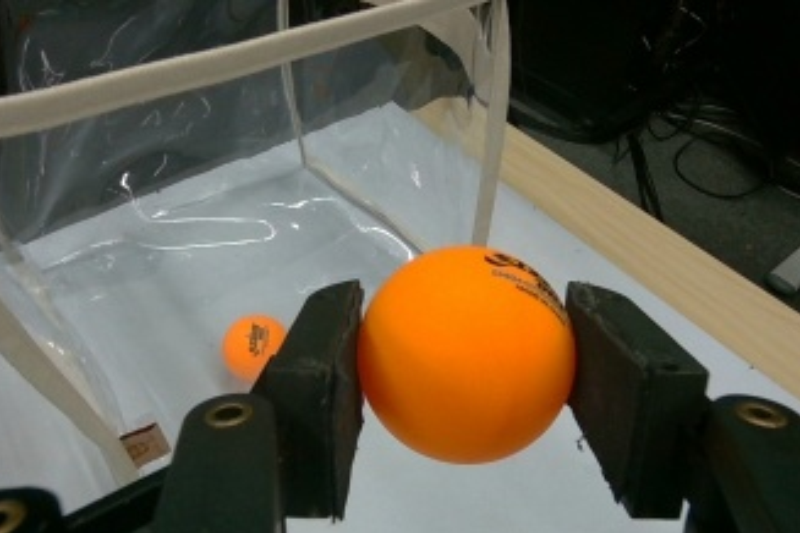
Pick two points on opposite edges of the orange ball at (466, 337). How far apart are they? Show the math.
Real size ~ 3.4 cm
Edge pixels: (466, 248), (466, 463)
Size in pixels = 463 - 248 = 215 px
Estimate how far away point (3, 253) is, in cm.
36.7
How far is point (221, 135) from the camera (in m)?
0.421
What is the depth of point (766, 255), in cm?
133.6
